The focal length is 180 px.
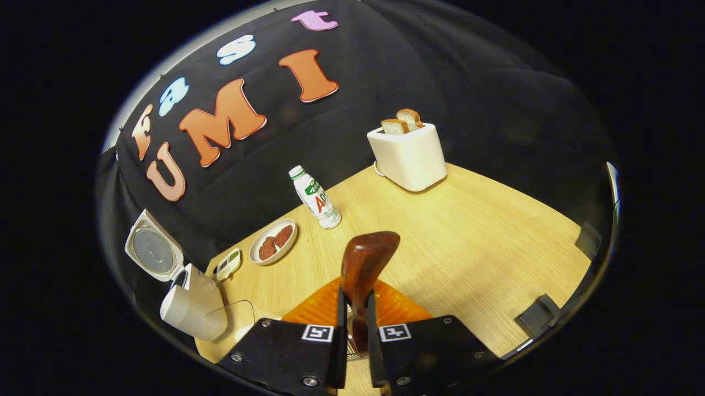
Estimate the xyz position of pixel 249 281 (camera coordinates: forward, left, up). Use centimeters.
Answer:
(39.7, 31.7, -27.0)

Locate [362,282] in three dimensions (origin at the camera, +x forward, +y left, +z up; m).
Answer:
(0.093, -0.003, -0.054)

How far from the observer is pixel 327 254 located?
36.9 centimetres

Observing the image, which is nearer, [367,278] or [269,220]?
[367,278]

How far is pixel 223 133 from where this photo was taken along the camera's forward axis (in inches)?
19.72

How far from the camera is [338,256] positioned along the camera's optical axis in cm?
35.0

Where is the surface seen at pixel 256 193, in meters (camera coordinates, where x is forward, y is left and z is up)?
(0.665, 0.423, 0.039)

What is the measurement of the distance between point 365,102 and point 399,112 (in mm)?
361

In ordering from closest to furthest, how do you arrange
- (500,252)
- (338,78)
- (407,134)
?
(500,252) < (407,134) < (338,78)

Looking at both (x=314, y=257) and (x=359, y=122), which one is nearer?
(x=314, y=257)

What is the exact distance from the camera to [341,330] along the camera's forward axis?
0.066 meters

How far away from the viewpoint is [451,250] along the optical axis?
0.240m

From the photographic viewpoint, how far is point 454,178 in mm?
383

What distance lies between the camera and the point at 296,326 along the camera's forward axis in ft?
0.201

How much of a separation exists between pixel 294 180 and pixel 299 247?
20.0 centimetres

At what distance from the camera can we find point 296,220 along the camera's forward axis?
583mm

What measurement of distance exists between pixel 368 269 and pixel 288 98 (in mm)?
720

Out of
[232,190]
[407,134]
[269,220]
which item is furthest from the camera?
[269,220]

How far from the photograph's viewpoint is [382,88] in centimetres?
61.0

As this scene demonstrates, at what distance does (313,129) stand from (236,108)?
35.0 cm

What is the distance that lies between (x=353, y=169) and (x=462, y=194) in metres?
0.499

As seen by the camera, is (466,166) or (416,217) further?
(466,166)

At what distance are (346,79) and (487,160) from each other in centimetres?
73.4
